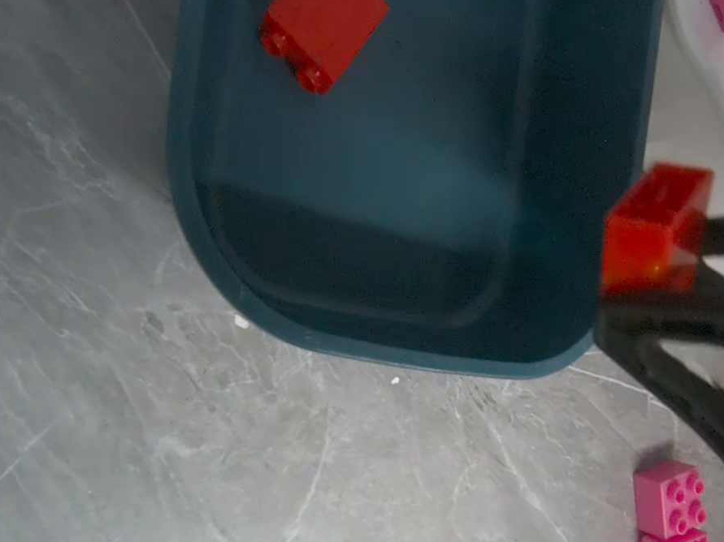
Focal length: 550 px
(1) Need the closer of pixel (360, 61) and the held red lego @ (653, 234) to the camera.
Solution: The held red lego @ (653, 234)
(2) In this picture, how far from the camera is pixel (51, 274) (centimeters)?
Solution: 19.5 centimeters
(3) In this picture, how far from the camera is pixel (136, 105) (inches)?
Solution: 8.2 inches
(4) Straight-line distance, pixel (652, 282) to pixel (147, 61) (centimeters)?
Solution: 18.1 centimeters
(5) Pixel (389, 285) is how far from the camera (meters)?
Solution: 0.233 meters
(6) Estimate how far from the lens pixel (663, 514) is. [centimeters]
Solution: 26.5 centimeters
